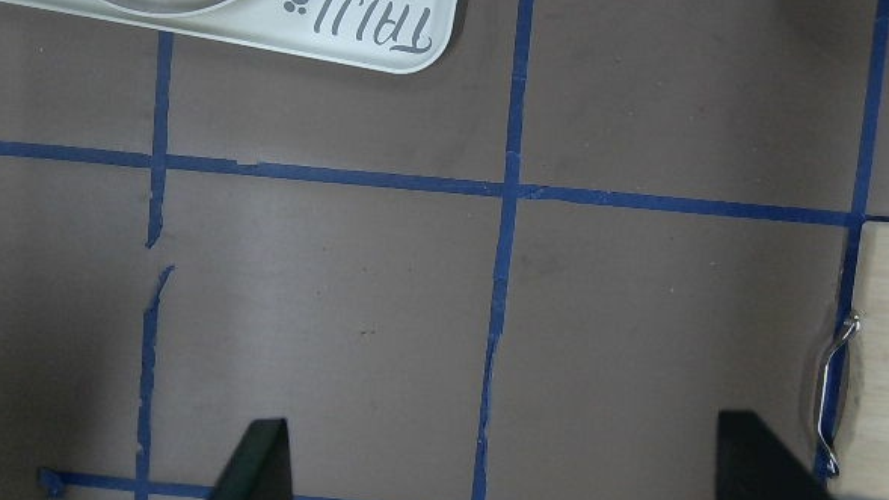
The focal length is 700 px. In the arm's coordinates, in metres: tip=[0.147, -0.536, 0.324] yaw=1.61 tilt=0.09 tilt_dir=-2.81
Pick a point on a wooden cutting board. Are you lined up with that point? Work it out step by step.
Wooden cutting board: at (882, 440)
Going straight down, the gripper lands at: (478, 248)
Gap right in the picture ≈ 0.272 m
Gap up in the picture ≈ -0.135 m
Picture right, in the arm's axes = (cos(yaw), sin(yaw)) = (cos(1.61), sin(1.61)) = (-0.039, 0.999)
Picture up, in the arm's axes = (-sin(yaw), cos(yaw)) = (-0.999, -0.039)
Move = gap right × picture right + gap up × picture up = 0.272 × (-0.039, 0.999) + (-0.135) × (-0.999, -0.039) = (0.124, 0.277) m
Goal = tip + move = (0.147, -0.536) + (0.124, 0.277) = (0.271, -0.259) m
Distance to move = √(0.124² + 0.277²) = 0.303 m
Lined up (within 0.02 m)? 0.303 ≥ 0.02, so no
